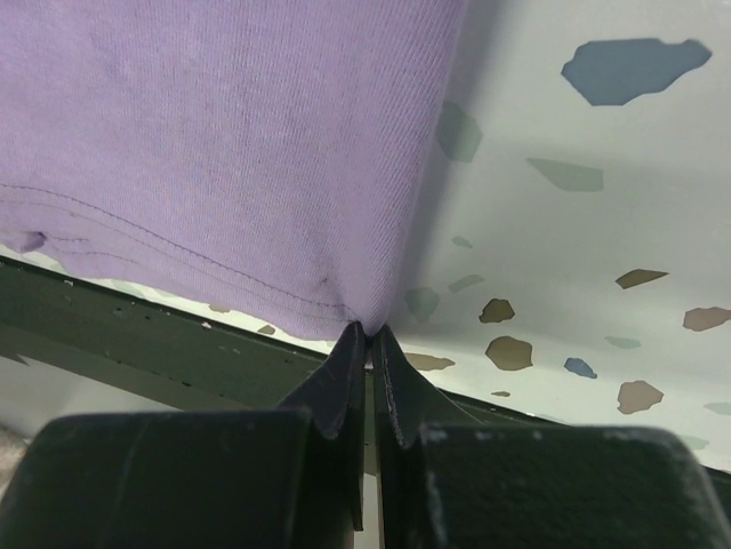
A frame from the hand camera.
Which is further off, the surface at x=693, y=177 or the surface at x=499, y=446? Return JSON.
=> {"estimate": "surface at x=693, y=177"}
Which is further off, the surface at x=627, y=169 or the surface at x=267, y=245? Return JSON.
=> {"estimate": "surface at x=267, y=245"}
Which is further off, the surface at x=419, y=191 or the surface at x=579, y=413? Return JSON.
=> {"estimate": "surface at x=579, y=413"}
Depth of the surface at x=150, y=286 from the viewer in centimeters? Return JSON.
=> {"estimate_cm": 16.7}
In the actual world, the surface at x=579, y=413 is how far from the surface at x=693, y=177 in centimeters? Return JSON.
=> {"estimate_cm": 9.7}
